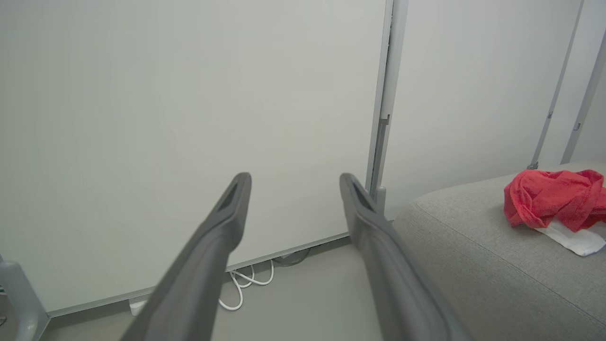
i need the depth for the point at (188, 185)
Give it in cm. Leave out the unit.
57.6

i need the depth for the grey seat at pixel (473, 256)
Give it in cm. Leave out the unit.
40.4

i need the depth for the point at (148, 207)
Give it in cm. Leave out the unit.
55.4

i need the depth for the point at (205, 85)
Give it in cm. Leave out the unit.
52.1

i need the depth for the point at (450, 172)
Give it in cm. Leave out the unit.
99.7

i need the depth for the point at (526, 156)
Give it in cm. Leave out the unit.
123.7

